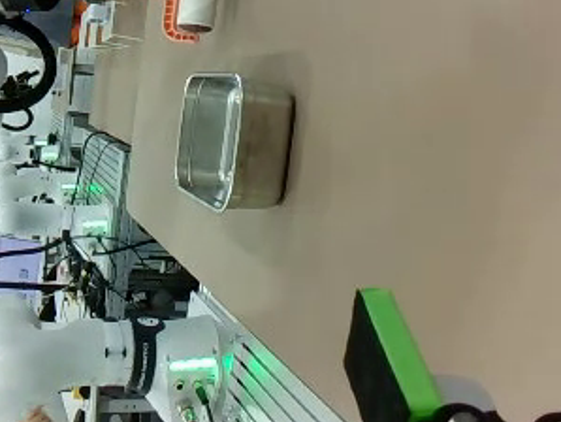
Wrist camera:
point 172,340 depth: 42.7 in
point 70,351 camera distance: 39.3 in
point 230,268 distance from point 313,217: 7.4 in
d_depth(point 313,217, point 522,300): 8.7 in
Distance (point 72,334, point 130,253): 45.0 in
